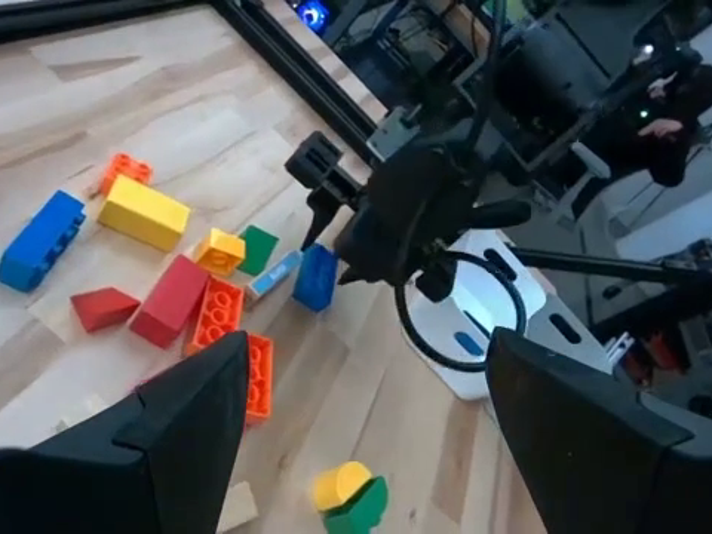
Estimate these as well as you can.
- finger-to-blue brick @ (39, 245) gap: 269 mm
- the red block @ (171, 304) sideways correction: left 117 mm
- finger-to-wooden block @ (141, 212) gap: 301 mm
